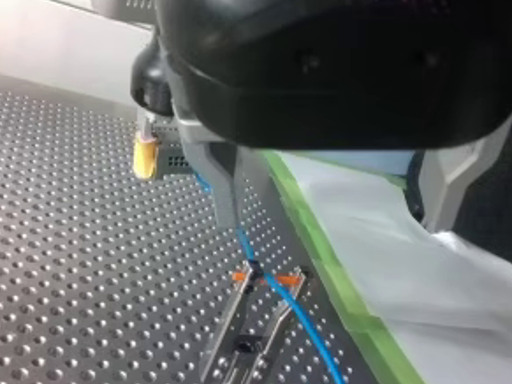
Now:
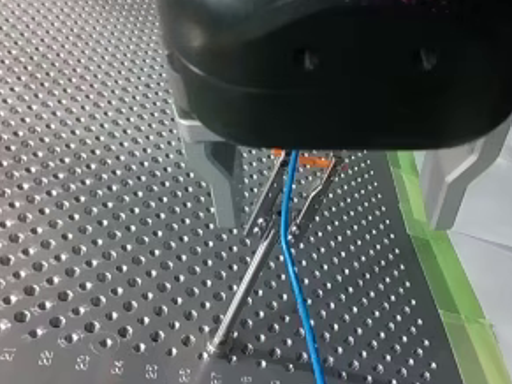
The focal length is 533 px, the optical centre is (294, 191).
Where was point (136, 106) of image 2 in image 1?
[26, 234]
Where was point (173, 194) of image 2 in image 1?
[85, 333]
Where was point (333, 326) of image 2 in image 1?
out of view
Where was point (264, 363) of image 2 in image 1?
out of view
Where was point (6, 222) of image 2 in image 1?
out of view
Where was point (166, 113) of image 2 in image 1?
[63, 237]
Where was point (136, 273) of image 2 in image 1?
out of view
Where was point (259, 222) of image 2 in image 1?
[220, 363]
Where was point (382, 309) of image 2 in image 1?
out of view
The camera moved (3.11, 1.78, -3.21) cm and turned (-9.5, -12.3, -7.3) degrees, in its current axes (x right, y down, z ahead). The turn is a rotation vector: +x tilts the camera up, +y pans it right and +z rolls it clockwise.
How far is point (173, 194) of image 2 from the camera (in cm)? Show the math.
Match in image 1: (85, 333)
Lens distortion: small
Without the rotation = (85, 333) rotated by (9.5, 12.3, 7.3) degrees = (203, 218)
Parallax in x = 203 - 173 = 30 px
Pixels from centre = 203 - 294 = -91 px
Depth = (focal length · move right - pixels from centre · move ahead) / parallax = (533 · 3.11 - (-91) · (-3.21)) / 30 = (1657.63 - 292.11) / 30 = 1365.52 / 30 = 45.5 cm
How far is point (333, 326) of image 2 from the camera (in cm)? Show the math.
Match in image 1: out of view, so can't triangulate
Estimated depth ≈ 40.7 cm
